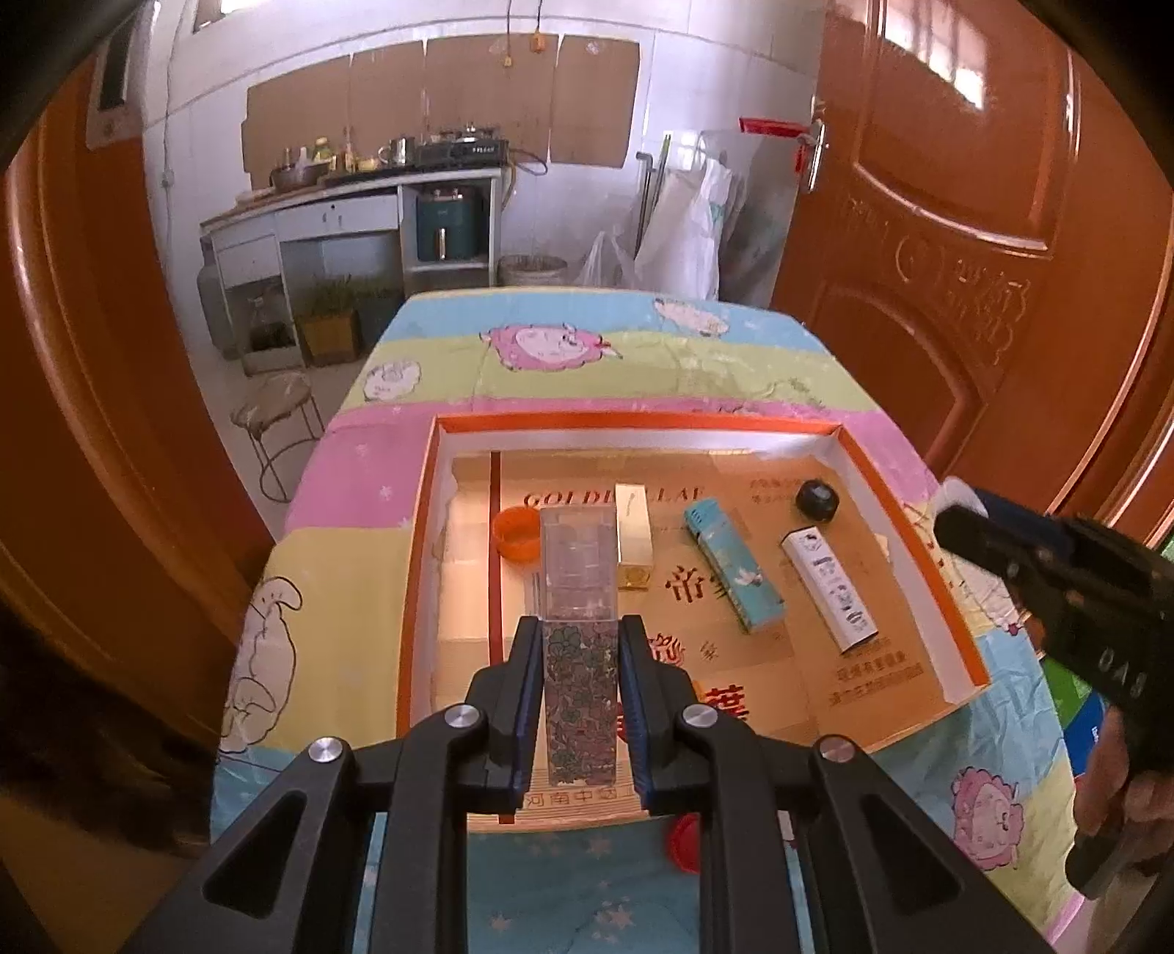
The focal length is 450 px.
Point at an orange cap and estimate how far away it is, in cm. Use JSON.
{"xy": [516, 534], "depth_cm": 23.9}
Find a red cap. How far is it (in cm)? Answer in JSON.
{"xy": [687, 845], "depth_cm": 13.9}
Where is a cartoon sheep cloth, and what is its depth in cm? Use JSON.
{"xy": [588, 346], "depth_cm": 41.9}
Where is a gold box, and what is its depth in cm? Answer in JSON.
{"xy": [633, 534], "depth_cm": 22.7}
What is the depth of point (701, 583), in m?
0.233
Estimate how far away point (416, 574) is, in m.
0.199
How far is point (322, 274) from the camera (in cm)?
149.6
